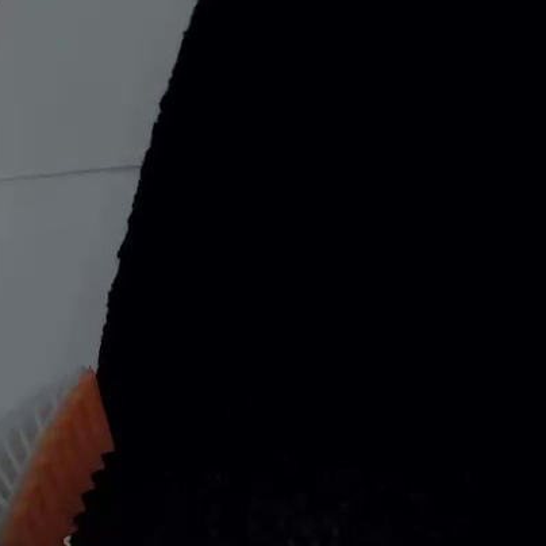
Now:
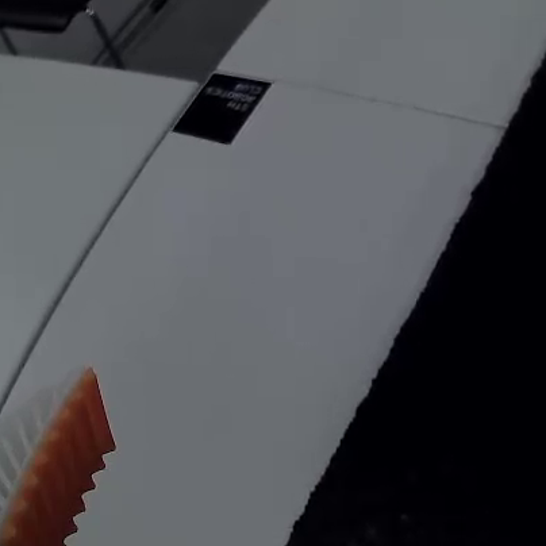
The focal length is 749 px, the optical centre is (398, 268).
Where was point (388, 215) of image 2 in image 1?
[63, 296]
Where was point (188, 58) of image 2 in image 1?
out of view
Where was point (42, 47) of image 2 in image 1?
out of view
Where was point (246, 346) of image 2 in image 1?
out of view
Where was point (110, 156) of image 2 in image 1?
out of view
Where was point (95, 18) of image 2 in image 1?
out of view
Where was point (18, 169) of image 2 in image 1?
out of view
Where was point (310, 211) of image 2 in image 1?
[3, 312]
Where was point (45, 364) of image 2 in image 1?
out of view
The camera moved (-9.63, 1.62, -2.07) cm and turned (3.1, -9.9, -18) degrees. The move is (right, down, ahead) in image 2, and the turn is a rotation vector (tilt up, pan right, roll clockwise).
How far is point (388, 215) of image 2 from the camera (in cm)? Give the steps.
Same point in image 1: (63, 296)
Lens distortion: too large to triangulate
Depth by eye ≈ 36.4 cm
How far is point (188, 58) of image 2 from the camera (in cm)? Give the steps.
Same point in image 1: out of view, so can't triangulate
Depth by eye ≈ 159.9 cm
